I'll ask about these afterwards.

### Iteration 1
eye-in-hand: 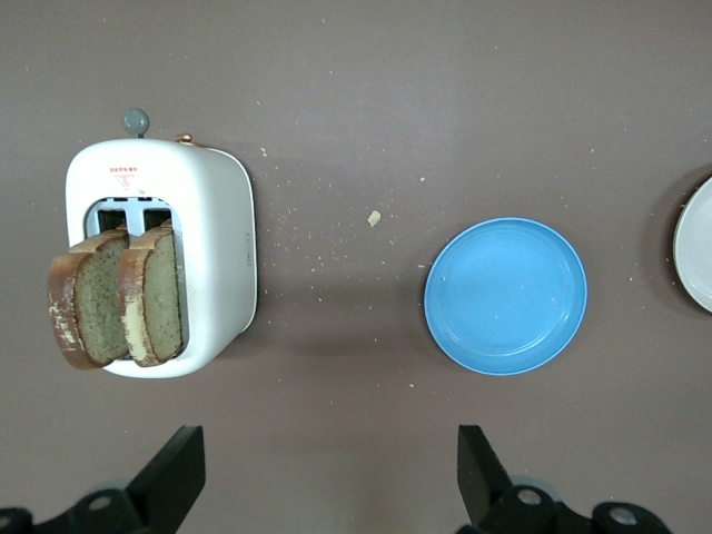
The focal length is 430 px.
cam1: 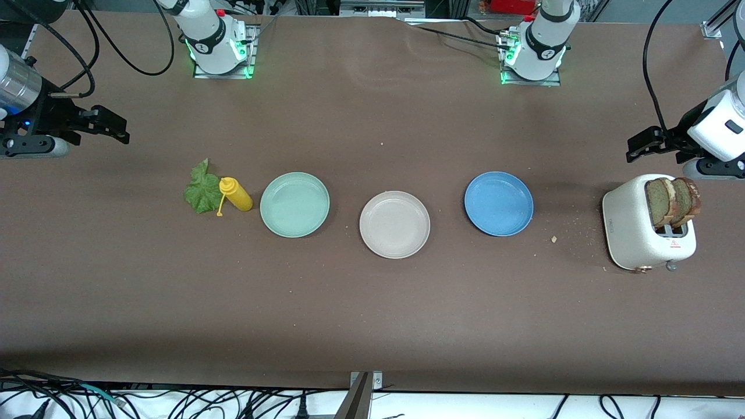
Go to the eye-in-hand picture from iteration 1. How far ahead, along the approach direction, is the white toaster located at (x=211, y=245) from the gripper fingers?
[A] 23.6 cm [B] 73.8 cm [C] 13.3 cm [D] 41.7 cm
A

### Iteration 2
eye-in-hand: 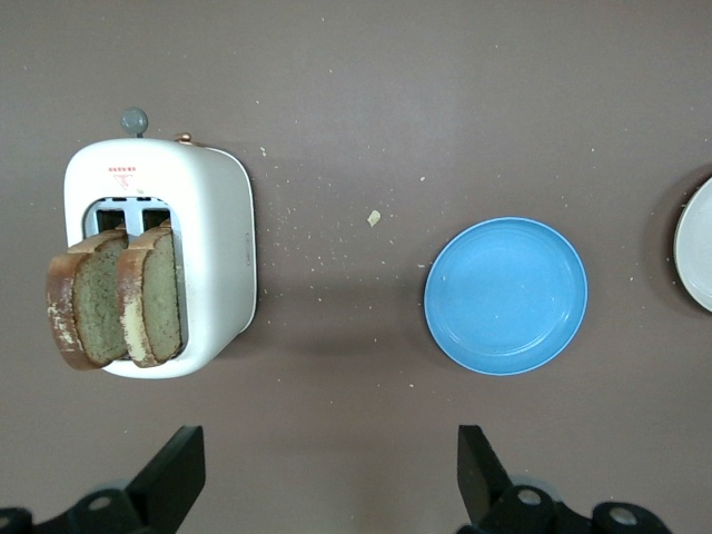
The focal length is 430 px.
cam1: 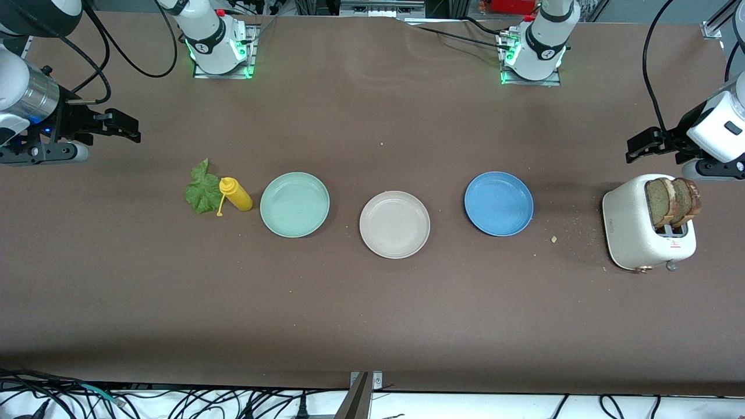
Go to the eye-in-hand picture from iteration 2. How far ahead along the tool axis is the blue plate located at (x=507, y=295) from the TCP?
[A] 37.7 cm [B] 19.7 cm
A
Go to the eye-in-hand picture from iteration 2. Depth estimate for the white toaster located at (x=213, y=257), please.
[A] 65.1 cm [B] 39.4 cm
B
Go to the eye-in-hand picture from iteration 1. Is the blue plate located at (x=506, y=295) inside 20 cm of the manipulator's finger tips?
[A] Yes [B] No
B
